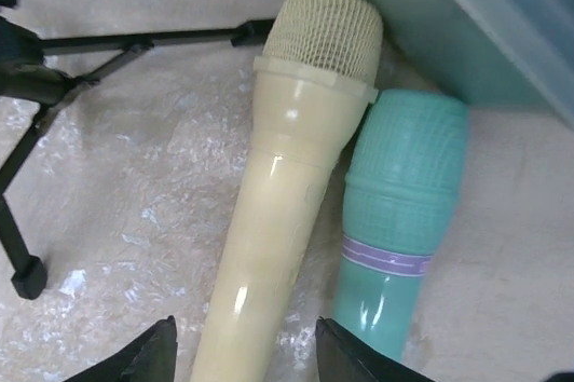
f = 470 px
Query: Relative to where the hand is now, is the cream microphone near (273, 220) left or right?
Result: Right.
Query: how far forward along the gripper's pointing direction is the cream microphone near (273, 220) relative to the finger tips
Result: 5.3 centimetres.
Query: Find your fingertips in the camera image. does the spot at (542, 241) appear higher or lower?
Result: Higher.
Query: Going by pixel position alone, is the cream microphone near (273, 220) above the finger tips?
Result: Yes.
